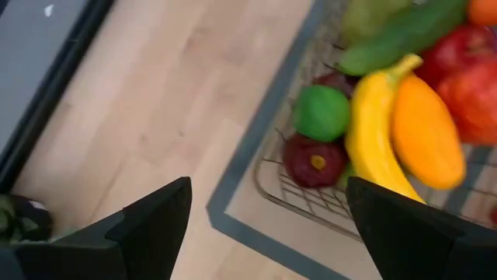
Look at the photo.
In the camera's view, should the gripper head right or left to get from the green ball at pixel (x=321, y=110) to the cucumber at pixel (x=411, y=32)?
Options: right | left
right
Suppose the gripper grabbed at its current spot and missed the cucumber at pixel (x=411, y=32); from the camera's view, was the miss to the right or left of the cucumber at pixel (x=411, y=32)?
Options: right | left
left
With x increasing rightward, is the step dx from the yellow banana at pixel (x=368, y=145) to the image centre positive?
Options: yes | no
no
